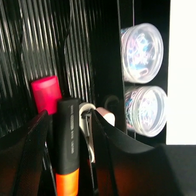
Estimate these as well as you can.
Tell me the sideways offset of the pink-capped marker located at (45, 93) relative to the end effector. Tell me briefly. -> That's 0.8 inches to the left.
from the fingertips, is the black-and-orange marker located at (67, 140) under 2 inches away -> yes
